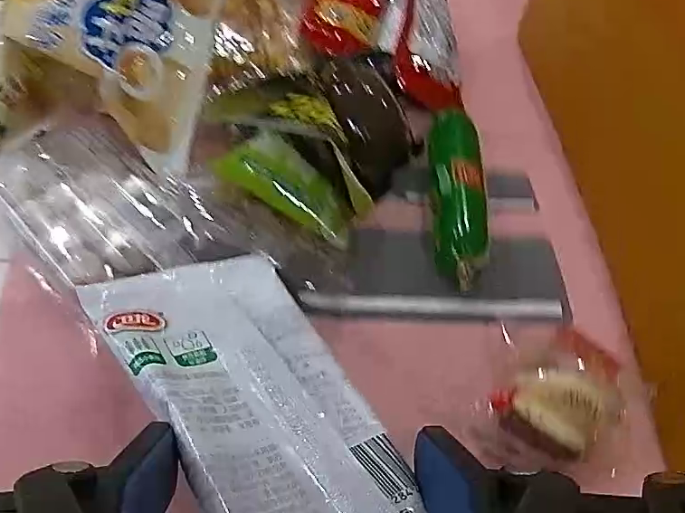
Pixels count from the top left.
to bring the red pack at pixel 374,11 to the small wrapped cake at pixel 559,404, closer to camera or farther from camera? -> closer
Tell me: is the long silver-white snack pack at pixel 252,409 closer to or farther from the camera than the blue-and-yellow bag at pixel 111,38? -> closer
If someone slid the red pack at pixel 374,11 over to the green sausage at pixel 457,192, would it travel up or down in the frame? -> down
